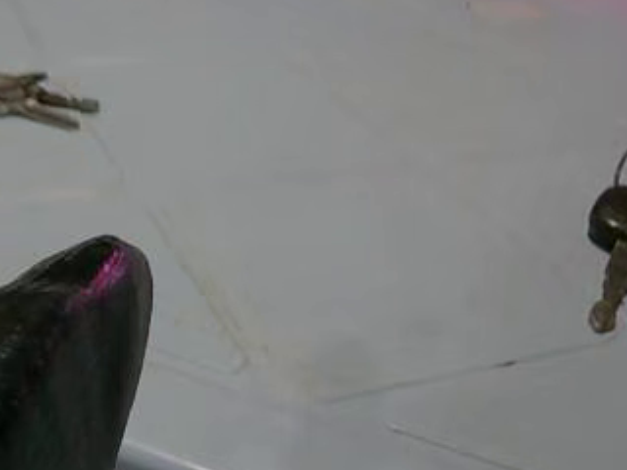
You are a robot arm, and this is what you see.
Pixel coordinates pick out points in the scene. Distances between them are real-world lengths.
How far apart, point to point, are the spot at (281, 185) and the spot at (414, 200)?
51 mm
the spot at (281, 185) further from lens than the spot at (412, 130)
no
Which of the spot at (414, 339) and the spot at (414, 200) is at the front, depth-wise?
the spot at (414, 339)
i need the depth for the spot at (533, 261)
276 mm
